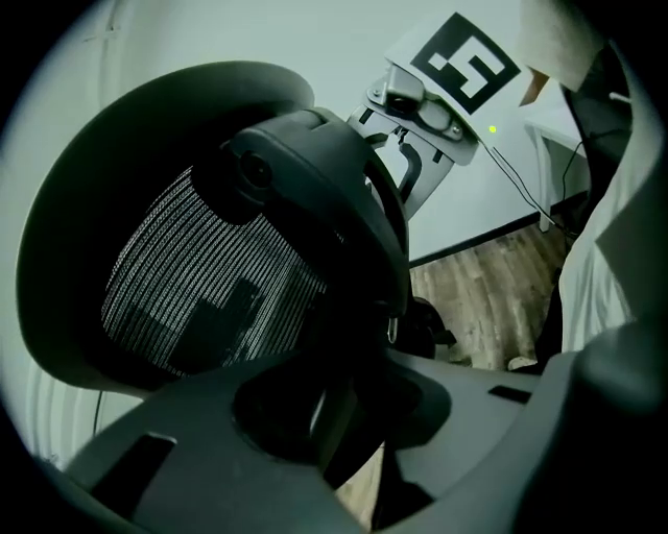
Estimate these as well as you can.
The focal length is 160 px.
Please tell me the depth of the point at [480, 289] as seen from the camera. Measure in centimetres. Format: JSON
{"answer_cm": 78.5}
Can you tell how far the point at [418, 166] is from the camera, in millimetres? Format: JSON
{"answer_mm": 119}
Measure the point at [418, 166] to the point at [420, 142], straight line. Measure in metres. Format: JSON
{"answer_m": 0.022}
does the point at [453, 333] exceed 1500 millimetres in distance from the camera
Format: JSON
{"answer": false}
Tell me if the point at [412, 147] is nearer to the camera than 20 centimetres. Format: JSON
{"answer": true}
